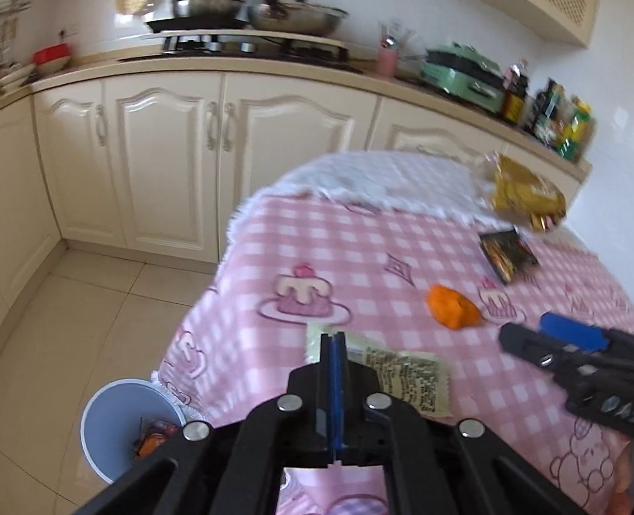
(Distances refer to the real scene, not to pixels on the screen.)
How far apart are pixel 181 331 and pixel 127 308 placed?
2.912 feet

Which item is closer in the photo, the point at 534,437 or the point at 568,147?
the point at 534,437

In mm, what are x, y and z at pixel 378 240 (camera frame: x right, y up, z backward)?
(51, 14, -244)

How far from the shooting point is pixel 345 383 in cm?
8.9

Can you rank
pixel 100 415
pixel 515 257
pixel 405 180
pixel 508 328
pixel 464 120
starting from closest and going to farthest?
pixel 508 328 → pixel 515 257 → pixel 405 180 → pixel 100 415 → pixel 464 120

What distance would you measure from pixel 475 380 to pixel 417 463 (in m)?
0.128

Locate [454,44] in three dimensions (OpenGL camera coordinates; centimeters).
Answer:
(56.4, 91.2, -92.7)

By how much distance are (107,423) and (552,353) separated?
30.68 inches

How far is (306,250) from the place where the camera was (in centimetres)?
21.7

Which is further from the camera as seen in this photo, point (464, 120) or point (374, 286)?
point (464, 120)

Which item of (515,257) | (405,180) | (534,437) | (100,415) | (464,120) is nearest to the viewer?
(534,437)

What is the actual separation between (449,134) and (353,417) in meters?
0.841

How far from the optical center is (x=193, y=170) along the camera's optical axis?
828mm

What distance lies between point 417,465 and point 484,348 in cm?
15.3

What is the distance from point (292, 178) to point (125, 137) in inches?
30.82

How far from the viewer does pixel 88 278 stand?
0.970m

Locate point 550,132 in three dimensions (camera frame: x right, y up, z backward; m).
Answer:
(0.834, 0.466, -0.762)

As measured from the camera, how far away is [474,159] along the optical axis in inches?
30.19

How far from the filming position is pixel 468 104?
78.8cm

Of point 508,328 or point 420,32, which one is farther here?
point 420,32

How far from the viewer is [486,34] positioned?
2.962ft

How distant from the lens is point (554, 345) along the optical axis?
11.5cm

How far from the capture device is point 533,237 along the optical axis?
1.067 feet
